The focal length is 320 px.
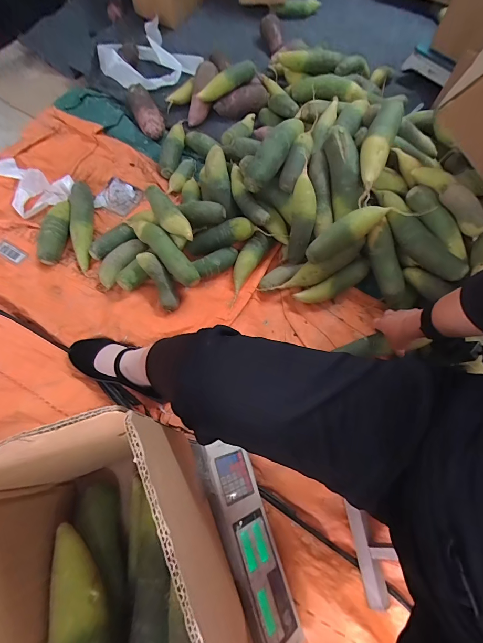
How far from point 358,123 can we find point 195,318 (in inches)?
24.98

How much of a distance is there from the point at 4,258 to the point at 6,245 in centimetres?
3.5

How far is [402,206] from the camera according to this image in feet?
2.389

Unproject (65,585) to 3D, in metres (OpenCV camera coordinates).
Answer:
(-0.196, 0.293, 0.359)

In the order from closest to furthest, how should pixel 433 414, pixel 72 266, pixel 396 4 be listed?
1. pixel 433 414
2. pixel 72 266
3. pixel 396 4

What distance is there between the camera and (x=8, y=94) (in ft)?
3.692

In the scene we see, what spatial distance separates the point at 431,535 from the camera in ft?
0.971

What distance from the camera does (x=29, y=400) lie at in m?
0.655

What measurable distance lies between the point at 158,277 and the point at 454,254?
0.664m

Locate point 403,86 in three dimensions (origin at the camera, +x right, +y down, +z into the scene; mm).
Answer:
(556, -805, 1107)

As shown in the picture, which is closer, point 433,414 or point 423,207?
point 433,414

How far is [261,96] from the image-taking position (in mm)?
1039

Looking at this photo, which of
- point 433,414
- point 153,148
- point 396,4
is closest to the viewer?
point 433,414

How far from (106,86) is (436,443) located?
1.416 meters

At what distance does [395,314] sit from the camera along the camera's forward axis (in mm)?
635

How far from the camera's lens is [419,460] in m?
0.331

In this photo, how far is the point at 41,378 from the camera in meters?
0.683

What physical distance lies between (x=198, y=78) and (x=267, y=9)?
0.447m

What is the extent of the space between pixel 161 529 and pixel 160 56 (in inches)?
59.04

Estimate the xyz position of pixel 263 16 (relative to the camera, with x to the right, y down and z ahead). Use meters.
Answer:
(0.082, -1.153, 1.222)

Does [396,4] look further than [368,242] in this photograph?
Yes

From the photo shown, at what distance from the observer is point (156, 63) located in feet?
3.885

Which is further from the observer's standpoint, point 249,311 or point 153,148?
point 153,148
